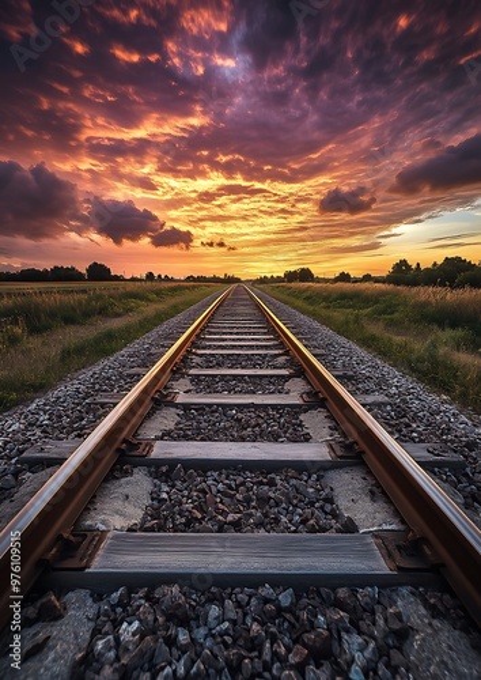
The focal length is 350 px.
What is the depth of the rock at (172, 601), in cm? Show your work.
Edge pixels: (176, 584), (176, 620)
Actual size ≈ 14.0 cm
Apparent size = 620 - 584 = 36 px
Distance from the camera = focal length * actual size / apparent size = 350 * 14.0 / 36 = 136.1 cm
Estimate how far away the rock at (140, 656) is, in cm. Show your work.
Edge pixels: (154, 639), (127, 674)
Actual size ≈ 15.5 cm
Apparent size = sqrt((154 - 127)^2 + (674 - 639)^2) = 44 px
Distance from the camera = focal length * actual size / apparent size = 350 * 15.5 / 44 = 123.3 cm
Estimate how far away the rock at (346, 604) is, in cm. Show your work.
Edge pixels: (335, 592), (362, 611)
Actual size ≈ 13.5 cm
Apparent size = sqrt((362 - 335)^2 + (611 - 592)^2) = 33 px
Distance from the camera = focal length * actual size / apparent size = 350 * 13.5 / 33 = 143.2 cm
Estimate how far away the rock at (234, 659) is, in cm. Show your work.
Edge pixels: (234, 648), (234, 668)
Actual size ≈ 7.1 cm
Apparent size = 668 - 648 = 20 px
Distance from the camera = focal length * actual size / apparent size = 350 * 7.1 / 20 = 124.2 cm
